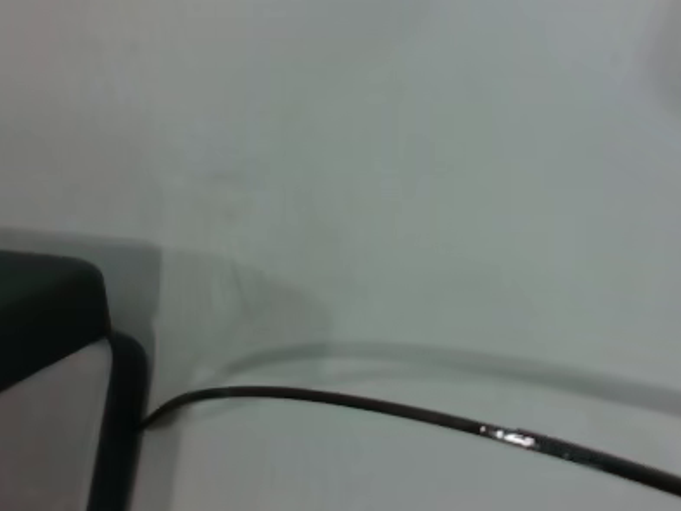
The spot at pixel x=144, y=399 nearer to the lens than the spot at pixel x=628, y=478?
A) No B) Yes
A) No
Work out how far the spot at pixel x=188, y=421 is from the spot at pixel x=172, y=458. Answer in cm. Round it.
1 cm
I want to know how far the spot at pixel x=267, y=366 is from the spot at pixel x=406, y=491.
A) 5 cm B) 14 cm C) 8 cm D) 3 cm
A) 5 cm
